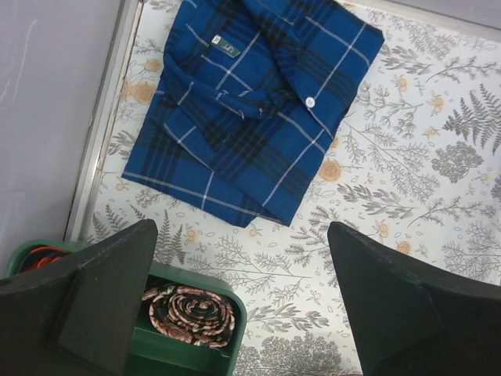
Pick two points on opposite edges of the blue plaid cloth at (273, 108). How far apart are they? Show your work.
Real span ≈ 21.8 cm
Edge pixels: (163, 61), (333, 134)
Span in pixels = √((333 − 163)² + (134 − 61)²) = 185 px
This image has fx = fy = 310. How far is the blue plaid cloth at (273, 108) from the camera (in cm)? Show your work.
Depth = focal length × real span / span in pixels = 310 × 21.8 / 185 = 36.5 cm
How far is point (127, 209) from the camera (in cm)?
38.3
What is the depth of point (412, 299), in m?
0.08
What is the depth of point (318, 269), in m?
0.40
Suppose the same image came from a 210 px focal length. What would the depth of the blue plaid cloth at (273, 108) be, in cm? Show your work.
Depth = focal length × real span / span in pixels = 210 × 21.8 / 185 = 24.7 cm
